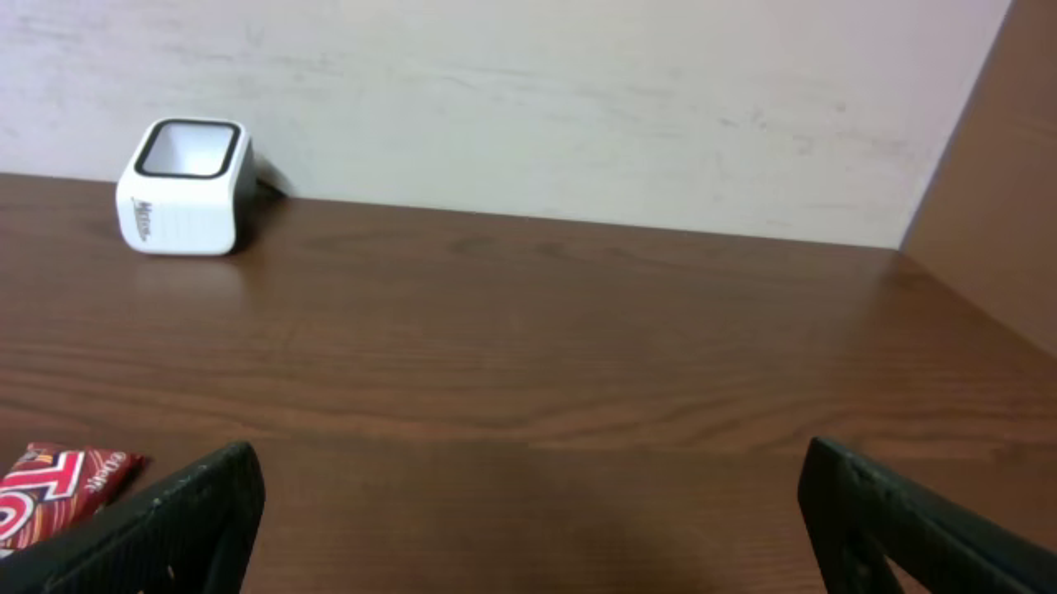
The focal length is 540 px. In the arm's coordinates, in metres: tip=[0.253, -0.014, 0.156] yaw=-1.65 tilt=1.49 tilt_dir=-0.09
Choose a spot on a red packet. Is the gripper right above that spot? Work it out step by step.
Red packet: pixel (60, 484)
Where the gripper would land: below the picture
Error right in the picture ≈ -0.200 m
Error up in the picture ≈ 0.102 m
Picture right, in the arm's axes = (cos(yaw), sin(yaw)) = (cos(-1.65), sin(-1.65)) = (-0.079, -0.997)
Picture up, in the arm's axes = (-sin(yaw), cos(yaw)) = (0.997, -0.079)
Move = error right * picture right + error up * picture up = -0.200 * (-0.079, -0.997) + 0.102 * (0.997, -0.079) = (0.117, 0.191) m
Target = tip + move = (0.253, -0.014) + (0.117, 0.191) = (0.370, 0.177) m
Length of the move = sqrt(0.117^2 + 0.191^2) = 0.224 m
Lined up (within 0.02 m)? 0.224 >= 0.02, so no
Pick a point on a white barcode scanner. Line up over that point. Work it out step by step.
White barcode scanner: pixel (189, 179)
Where the gripper would land: below the picture
Error right in the picture ≈ -0.264 m
Error up in the picture ≈ 0.348 m
Picture right, in the arm's axes = (cos(yaw), sin(yaw)) = (cos(-1.65), sin(-1.65)) = (-0.079, -0.997)
Picture up, in the arm's axes = (-sin(yaw), cos(yaw)) = (0.997, -0.079)
Move = error right * picture right + error up * picture up = -0.264 * (-0.079, -0.997) + 0.348 * (0.997, -0.079) = (0.368, 0.236) m
Target = tip + move = (0.253, -0.014) + (0.368, 0.236) = (0.621, 0.222) m
Length of the move = sqrt(0.368^2 + 0.236^2) = 0.437 m
Lined up before the move (within 0.02 m)? 0.437 >= 0.02, so no
